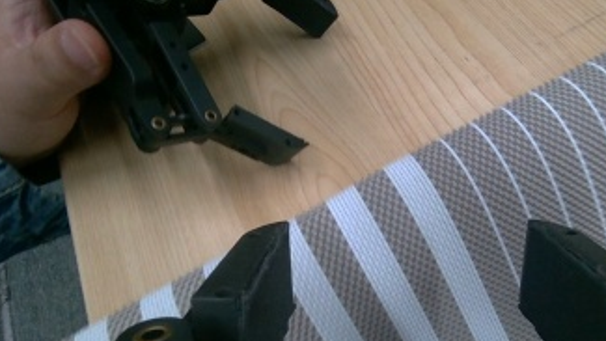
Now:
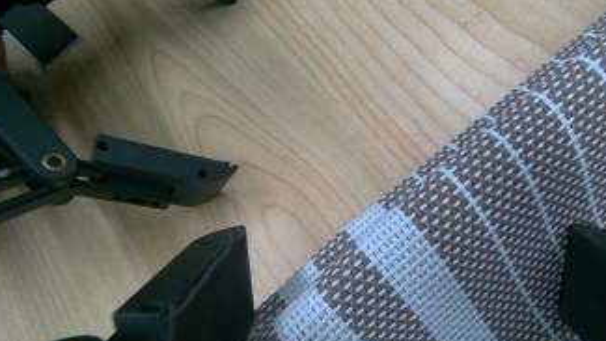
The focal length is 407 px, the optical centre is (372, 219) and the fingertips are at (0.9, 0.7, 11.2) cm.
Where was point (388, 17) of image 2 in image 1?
[425, 67]
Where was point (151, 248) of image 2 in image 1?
[237, 188]
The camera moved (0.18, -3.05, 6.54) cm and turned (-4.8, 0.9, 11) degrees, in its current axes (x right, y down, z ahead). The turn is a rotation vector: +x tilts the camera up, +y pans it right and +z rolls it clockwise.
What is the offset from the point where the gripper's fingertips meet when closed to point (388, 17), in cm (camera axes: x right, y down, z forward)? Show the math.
Same point in image 1: (425, 67)
Lens distortion: small
Without the rotation = (425, 67) rotated by (4.8, -0.9, -11) degrees = (386, 20)
Shift in y = 20 − 17 = 3 px, too small to triangulate
Estimated depth ≈ 16.8 cm
Right of the camera = (x − centre x) × depth / focal length = (388 − 372) × 16.8 / 407 = 0.7 cm
Down from the camera = (y − centre y) × depth / focal length = (17 − 219) × 16.8 / 407 = -8.3 cm
Offset = (right, down, depth) − fingertips = (0.7, -8.3, 16.8) − (0.9, 0.7, 11.2) = (-0.2, -9.0, 5.6) cm
Between the fingers? no
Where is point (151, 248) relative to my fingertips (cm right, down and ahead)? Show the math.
Same point in image 1: (237, 188)
Lens distortion: small
Without the rotation = (237, 188) rotated by (4.8, -0.9, -11) degrees = (222, 181)
Shift in x = 222 − 151 = 71 px
Pixels from centre = 222 − 372 = -150 px
Depth = (focal length × move right − pixels from centre × move ahead) / shift = (407 × 0.18 − (-150) × 6.54) / 71 = (73.26 − (-981)) / 71 = 1054.26 / 71 = 14.8 cm
Right of the camera = (x − centre x) × depth / focal length = (151 − 372) × 14.8 / 407 = -8.0 cm
Down from the camera = (y − centre y) × depth / focal length = (248 − 219) × 14.8 / 407 = 1.1 cm
Offset = (right, down, depth) − fingertips = (-8.0, 1.1, 14.8) − (0.9, 0.7, 11.2) = (-8.9, 0.4, 3.6) cm
Between the fingers? no
